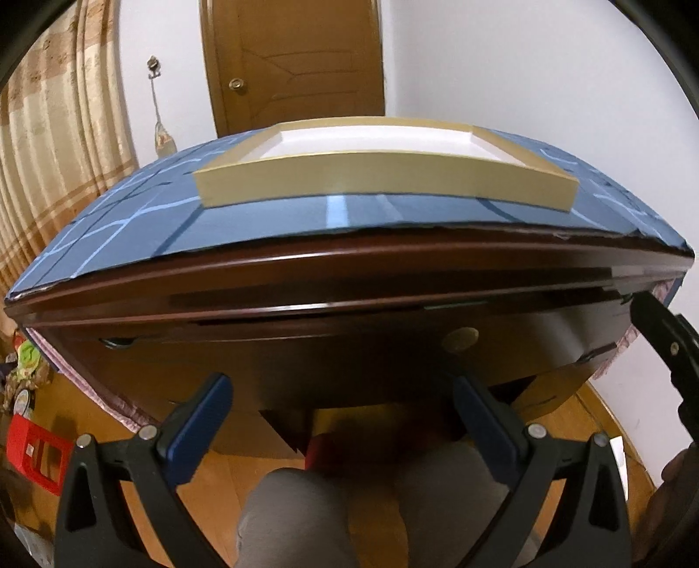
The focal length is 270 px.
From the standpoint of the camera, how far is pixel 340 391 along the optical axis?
0.212m

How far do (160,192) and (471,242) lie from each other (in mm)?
313

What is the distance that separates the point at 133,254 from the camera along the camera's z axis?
0.439 feet

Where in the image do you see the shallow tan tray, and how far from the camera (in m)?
[385,179], 0.160 m

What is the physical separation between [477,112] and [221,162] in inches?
41.07

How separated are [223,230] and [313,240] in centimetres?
5.5

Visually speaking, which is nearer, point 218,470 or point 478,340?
point 478,340

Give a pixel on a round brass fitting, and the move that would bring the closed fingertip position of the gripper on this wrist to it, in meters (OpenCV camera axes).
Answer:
(459, 339), offset (0.082, -0.007, 0.044)

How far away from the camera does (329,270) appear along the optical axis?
0.133 m

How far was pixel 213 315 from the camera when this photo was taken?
0.166 meters

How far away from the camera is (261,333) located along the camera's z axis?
6.58 inches

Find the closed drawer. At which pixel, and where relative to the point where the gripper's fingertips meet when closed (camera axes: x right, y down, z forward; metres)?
[332, 350], offset (-0.006, -0.001, 0.044)

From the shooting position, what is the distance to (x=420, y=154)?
146mm

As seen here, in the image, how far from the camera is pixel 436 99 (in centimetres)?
92.1

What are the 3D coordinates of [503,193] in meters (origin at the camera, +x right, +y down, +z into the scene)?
(0.117, -0.076, 0.158)

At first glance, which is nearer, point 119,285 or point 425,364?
point 119,285

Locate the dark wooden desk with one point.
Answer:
(350,280)

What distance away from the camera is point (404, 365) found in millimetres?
191

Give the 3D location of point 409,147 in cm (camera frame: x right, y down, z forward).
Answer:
(8.0, -18.1, 27.6)

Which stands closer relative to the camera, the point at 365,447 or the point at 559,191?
the point at 559,191

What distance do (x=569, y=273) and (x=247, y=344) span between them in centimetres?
25.0
